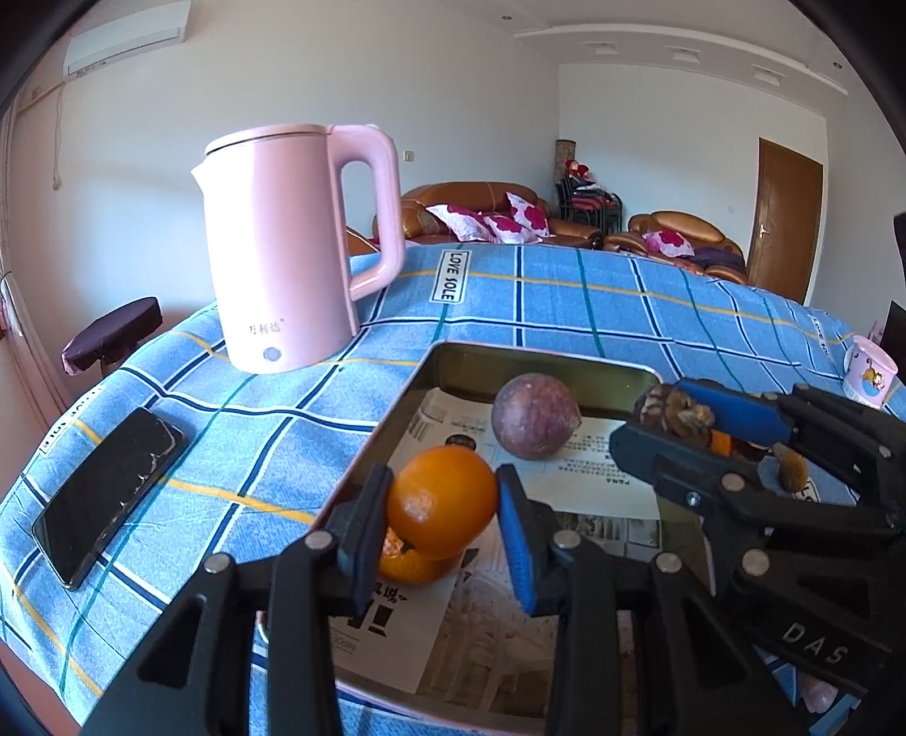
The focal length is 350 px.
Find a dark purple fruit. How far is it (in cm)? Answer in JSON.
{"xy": [536, 415], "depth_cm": 17.2}
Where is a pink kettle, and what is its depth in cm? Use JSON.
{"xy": [275, 221], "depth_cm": 23.0}
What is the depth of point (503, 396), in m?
0.185
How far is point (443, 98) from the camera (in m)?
2.210
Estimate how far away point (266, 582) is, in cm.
6.5
